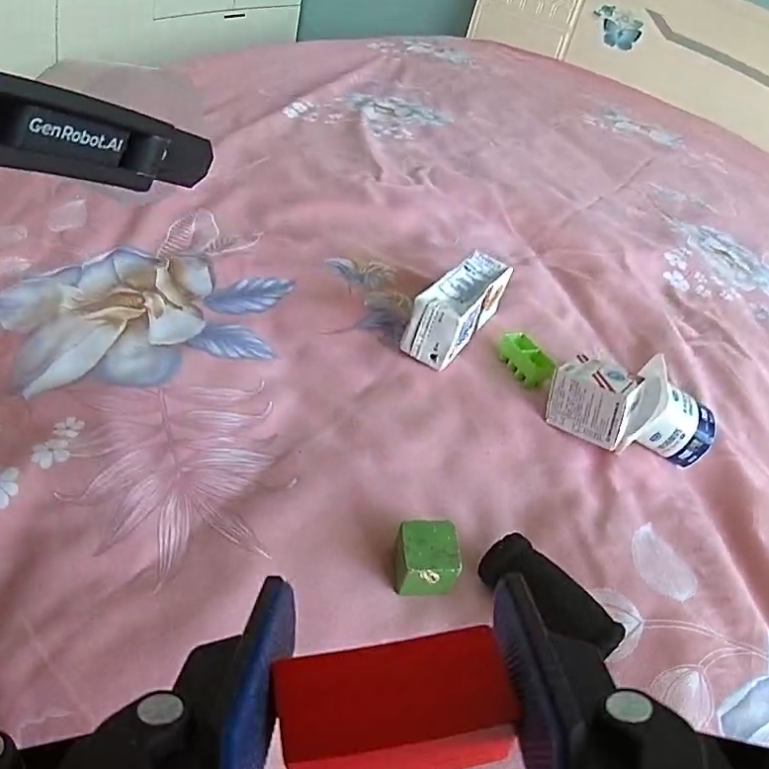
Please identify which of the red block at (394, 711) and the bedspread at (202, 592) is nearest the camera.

The red block.

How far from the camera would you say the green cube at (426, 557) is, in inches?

12.0 inches.

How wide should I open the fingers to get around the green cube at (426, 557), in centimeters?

3.5 centimeters.

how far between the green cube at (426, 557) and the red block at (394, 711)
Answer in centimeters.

21.4 centimeters.

